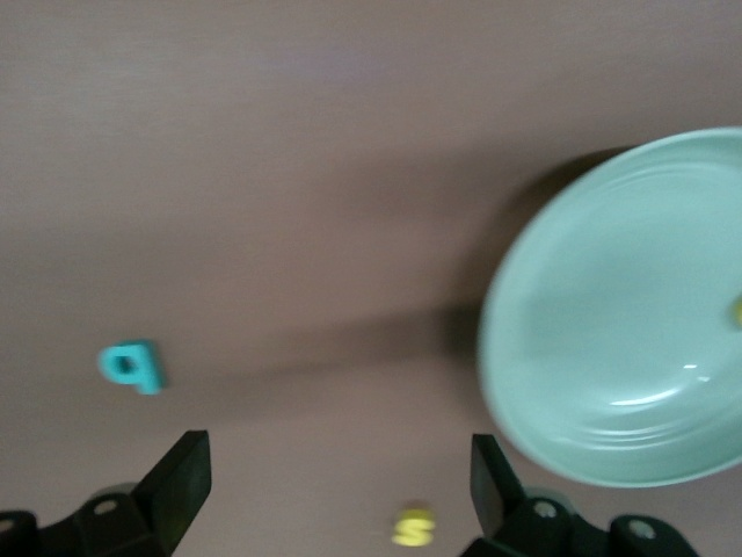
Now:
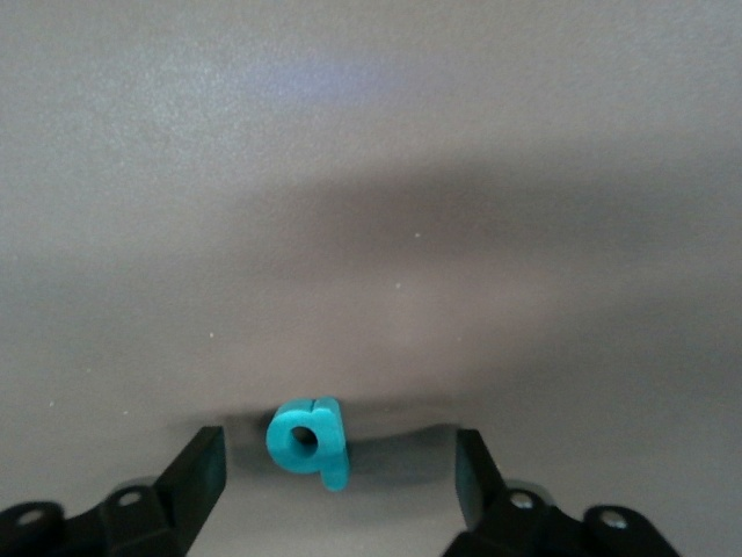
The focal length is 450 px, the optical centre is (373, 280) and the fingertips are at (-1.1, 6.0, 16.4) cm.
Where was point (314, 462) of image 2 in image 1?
[132, 377]
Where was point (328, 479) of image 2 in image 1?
[142, 387]
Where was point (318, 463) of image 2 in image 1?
[134, 378]
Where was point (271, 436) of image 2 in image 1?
[102, 362]
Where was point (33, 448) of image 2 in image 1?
out of view
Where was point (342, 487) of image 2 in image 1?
[155, 393]
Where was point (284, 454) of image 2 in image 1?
[111, 372]
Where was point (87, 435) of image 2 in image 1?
out of view
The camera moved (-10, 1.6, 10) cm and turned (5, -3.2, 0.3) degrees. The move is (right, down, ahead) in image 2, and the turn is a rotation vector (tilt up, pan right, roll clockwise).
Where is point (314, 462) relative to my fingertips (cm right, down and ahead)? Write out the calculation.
Match in image 1: (132, 377)
Lens distortion: small
Corrected for the turn = (132, 377) rotated by (-5, 3.2, -0.3) degrees = (159, 417)
Parallax in x = 159 - 314 = -155 px
Pixels from centre = 159 - 373 = -214 px
Depth = (focal length * move right - pixels from centre * move ahead) / parallax = (450 * (-10) - (-214) * 10) / (-155) = (-4500 - (-2140)) / (-155) = -2360 / (-155) = 15.2 cm
Right of the camera = (x - centre x) * depth / focal length = (314 - 373) * 15.2 / 450 = -2.0 cm
Down from the camera = (y - centre y) * depth / focal length = (462 - 280) * 15.2 / 450 = 6.1 cm
From the fingertips = (right, down, depth) - fingertips = (-2.0, 6.1, 15.2) - (-1.1, 6.0, 16.4) = (-0.9, 0.1, -1.2) cm
Between the fingers? yes
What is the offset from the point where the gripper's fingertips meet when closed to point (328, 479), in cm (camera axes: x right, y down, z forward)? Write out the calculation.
Match in image 1: (142, 387)
Lens distortion: small
Corrected for the turn = (142, 387) rotated by (-5, 3.2, -0.3) degrees = (168, 427)
Parallax in x = 168 - 328 = -160 px
Pixels from centre = 168 - 373 = -205 px
Depth = (focal length * move right - pixels from centre * move ahead) / parallax = (450 * (-10) - (-205) * 10) / (-160) = (-4500 - (-2050)) / (-160) = -2450 / (-160) = 15.3 cm
Right of the camera = (x - centre x) * depth / focal length = (328 - 373) * 15.3 / 450 = -1.5 cm
Down from the camera = (y - centre y) * depth / focal length = (479 - 280) * 15.3 / 450 = 6.8 cm
From the fingertips = (right, down, depth) - fingertips = (-1.5, 6.8, 15.3) - (-1.1, 6.0, 16.4) = (-0.4, 0.8, -1.1) cm
Between the fingers? yes
